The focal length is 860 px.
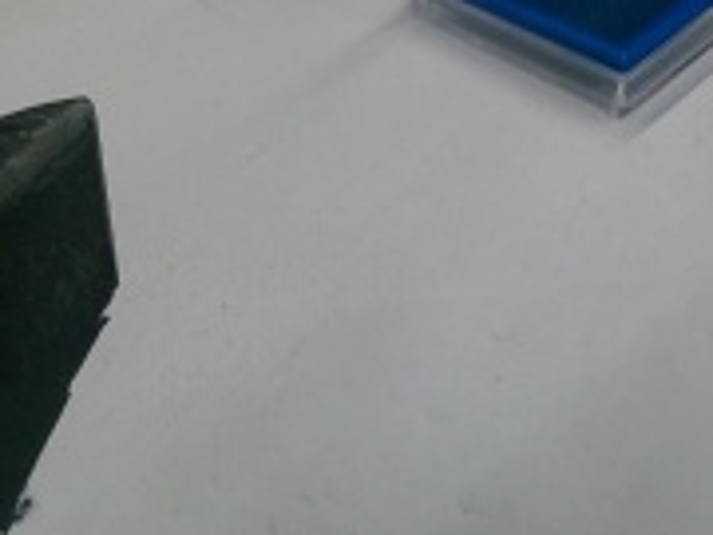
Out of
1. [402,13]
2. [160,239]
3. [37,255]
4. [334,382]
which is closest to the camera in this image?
[37,255]

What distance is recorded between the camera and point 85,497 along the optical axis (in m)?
0.185

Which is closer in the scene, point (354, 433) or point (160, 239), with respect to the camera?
point (354, 433)

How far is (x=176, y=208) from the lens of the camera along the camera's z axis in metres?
0.238

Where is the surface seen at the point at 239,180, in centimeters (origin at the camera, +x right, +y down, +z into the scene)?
(-3.2, -2.5, 24.1)

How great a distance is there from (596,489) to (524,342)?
3.6cm

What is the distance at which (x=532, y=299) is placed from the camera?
0.196 m

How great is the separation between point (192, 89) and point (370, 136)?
6.8 cm

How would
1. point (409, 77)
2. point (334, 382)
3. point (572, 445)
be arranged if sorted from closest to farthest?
point (572, 445), point (334, 382), point (409, 77)

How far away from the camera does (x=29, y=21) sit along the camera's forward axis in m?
0.322

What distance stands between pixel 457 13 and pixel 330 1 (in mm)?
53

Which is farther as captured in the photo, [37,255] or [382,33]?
[382,33]

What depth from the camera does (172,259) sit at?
22.6 centimetres

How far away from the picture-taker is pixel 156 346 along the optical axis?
8.17 inches

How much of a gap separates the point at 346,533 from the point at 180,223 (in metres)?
0.101

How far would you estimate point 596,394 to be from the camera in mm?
177

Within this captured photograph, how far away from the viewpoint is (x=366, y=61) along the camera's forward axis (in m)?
0.266

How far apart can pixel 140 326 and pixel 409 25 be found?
0.431ft

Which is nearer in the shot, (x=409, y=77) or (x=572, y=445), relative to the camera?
(x=572, y=445)

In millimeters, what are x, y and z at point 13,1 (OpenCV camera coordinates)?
(-135, -105, 335)

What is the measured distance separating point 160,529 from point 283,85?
14.2 cm

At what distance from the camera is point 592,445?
0.171m

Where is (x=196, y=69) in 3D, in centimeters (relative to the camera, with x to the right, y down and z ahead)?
(-5.2, -6.5, 28.0)
